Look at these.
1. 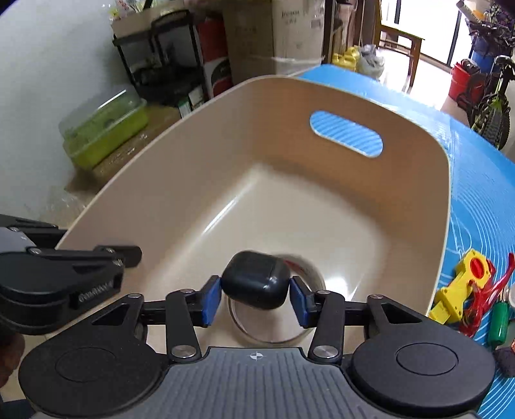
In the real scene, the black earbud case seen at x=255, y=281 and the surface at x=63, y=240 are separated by 5.0 inches, point to point.
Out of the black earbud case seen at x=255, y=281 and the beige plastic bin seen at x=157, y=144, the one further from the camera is the beige plastic bin.
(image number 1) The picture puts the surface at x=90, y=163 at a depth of 25.3 inches.
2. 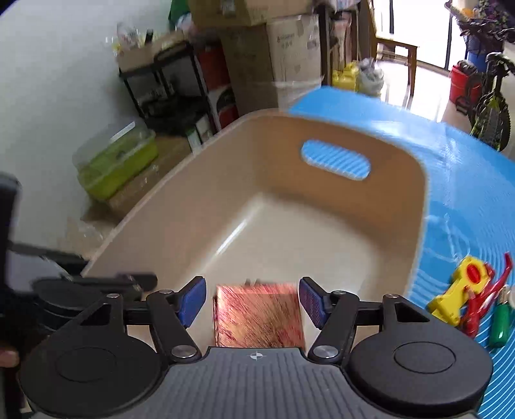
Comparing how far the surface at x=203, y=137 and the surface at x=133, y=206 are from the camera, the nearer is the surface at x=133, y=206.
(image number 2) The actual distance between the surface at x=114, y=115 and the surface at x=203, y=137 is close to 17.9 inches.
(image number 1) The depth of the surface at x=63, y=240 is 4.7 inches.
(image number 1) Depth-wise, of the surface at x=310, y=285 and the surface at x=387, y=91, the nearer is the surface at x=310, y=285.
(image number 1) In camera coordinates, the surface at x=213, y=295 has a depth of 4.3 inches.
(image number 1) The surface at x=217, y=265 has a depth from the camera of 9.2 inches.
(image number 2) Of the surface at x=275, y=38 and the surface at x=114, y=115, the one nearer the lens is the surface at x=275, y=38.
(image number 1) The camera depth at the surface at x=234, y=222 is 10.1 inches.
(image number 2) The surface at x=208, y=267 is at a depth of 10.8 inches.
